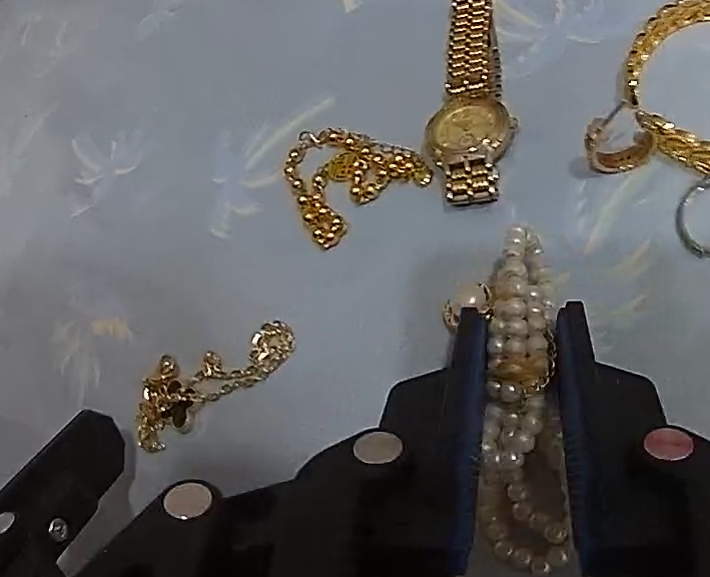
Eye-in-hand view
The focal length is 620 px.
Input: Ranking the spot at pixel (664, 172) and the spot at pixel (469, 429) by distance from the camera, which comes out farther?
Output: the spot at pixel (664, 172)
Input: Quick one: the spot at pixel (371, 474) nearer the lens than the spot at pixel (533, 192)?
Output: yes
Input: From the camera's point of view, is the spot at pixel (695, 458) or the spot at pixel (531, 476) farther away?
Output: the spot at pixel (531, 476)
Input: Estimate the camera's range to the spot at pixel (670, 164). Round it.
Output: 13 centimeters
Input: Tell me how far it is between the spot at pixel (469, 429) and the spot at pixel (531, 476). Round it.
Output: 4 centimeters
